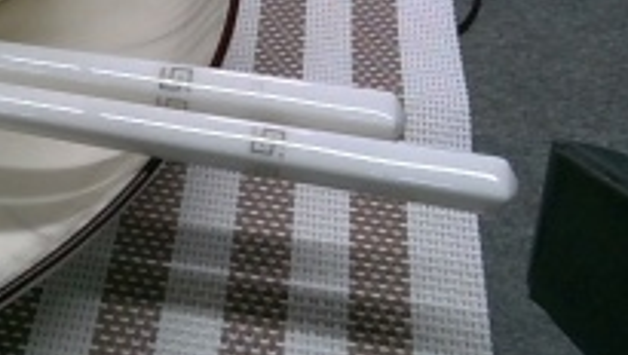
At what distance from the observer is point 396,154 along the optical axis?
0.295ft

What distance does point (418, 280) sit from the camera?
0.13 meters

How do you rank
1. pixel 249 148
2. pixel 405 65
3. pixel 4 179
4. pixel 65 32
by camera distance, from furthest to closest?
pixel 405 65
pixel 65 32
pixel 4 179
pixel 249 148

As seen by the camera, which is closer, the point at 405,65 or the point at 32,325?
the point at 32,325

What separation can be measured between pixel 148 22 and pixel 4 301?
78mm

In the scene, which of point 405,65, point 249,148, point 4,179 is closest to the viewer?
point 249,148

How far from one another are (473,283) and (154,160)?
67 mm

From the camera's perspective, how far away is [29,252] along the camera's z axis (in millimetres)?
102

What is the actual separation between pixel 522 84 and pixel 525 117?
0.06 metres

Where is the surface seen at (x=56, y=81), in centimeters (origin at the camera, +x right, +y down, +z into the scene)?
(-4.0, -1.5, 9.9)

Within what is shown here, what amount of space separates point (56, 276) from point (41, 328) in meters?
0.01

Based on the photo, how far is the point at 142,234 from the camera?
127 millimetres

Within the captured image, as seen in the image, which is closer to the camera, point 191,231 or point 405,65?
point 191,231

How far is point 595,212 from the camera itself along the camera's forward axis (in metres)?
0.09

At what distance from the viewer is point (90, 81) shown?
0.10 meters

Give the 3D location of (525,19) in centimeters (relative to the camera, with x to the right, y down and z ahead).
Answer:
(31.2, -24.1, 107.6)

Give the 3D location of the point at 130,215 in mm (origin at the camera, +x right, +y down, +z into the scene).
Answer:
(-36, 8, 128)

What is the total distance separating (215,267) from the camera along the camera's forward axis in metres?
0.13

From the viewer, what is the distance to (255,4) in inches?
6.50

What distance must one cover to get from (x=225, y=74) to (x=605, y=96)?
3.298 feet

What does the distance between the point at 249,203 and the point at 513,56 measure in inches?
37.71

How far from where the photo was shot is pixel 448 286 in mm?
133

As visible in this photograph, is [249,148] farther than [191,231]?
No
